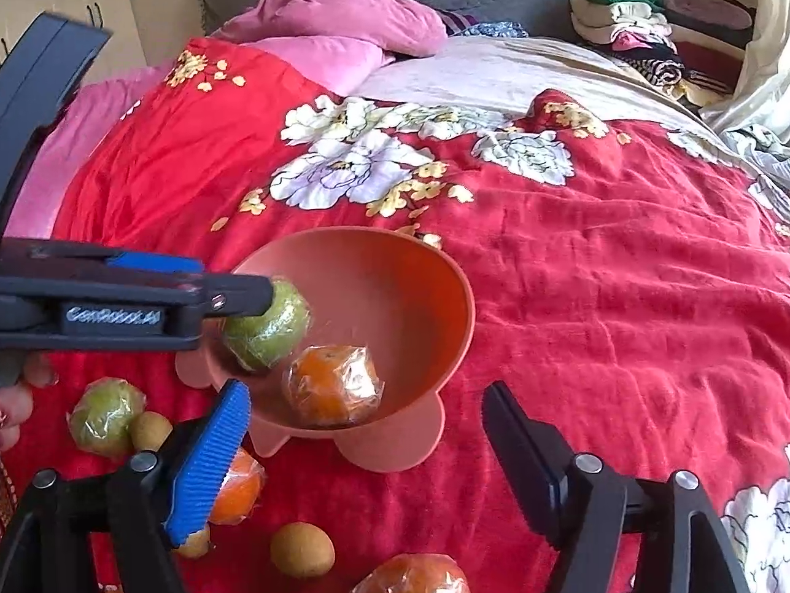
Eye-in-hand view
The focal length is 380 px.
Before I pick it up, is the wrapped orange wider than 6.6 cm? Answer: no
